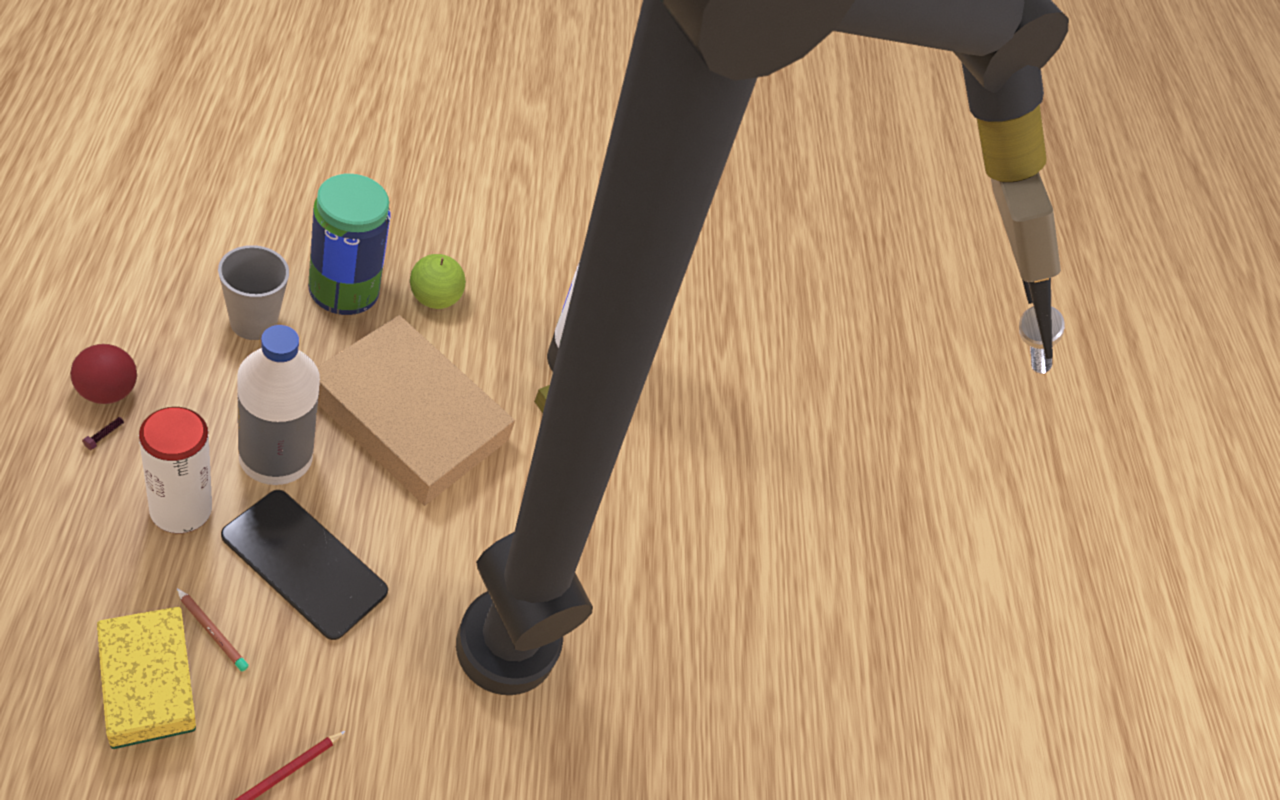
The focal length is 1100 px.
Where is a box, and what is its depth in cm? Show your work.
Position in the image: (411, 408)
Edges: (348, 347), (473, 466)
Span in pixels = sqrt((473 - 348)^2 + (466 - 347)^2) = 173 px
Actual span ≈ 17.8 cm
Depth = focal length * actual span / span in pixels = 1100 * 17.8 / 173 = 113.2 cm
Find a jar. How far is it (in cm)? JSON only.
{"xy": [348, 243], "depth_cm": 109.1}
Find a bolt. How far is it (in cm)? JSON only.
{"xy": [1035, 340], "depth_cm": 97.1}
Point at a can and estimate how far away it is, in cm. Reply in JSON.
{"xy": [176, 468], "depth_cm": 90.7}
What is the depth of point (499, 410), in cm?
112.5
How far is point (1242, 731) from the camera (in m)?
1.206
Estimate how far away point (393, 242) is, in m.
1.265
